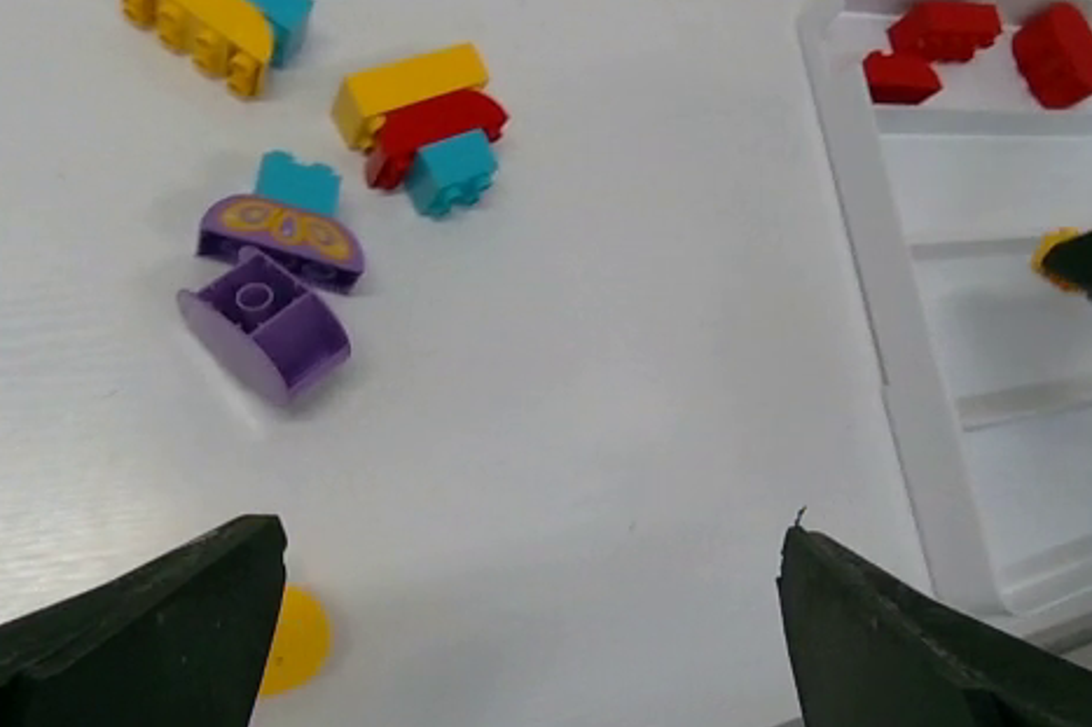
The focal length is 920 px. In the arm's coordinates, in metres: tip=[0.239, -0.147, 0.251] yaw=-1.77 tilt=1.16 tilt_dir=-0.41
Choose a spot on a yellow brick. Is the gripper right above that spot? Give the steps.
Yellow brick: pixel (368, 94)
Spot straight below the gripper: (308, 604)
Error right in the picture ≈ 0.010 m
Error up in the picture ≈ 0.209 m
Picture right, in the arm's axes = (cos(yaw), sin(yaw)) = (cos(-1.77), sin(-1.77)) = (-0.198, -0.980)
Picture up, in the arm's axes = (-sin(yaw), cos(yaw)) = (0.980, -0.198)
Move = error right * picture right + error up * picture up = 0.010 * (-0.198, -0.980) + 0.209 * (0.980, -0.198) = (0.203, -0.051) m
Goal = tip + move = (0.239, -0.147) + (0.203, -0.051) = (0.442, -0.198) m
Distance to move = sqrt(0.203^2 + (-0.051)^2) = 0.209 m
Lined up (within 0.02 m)? 0.209 >= 0.02, so no
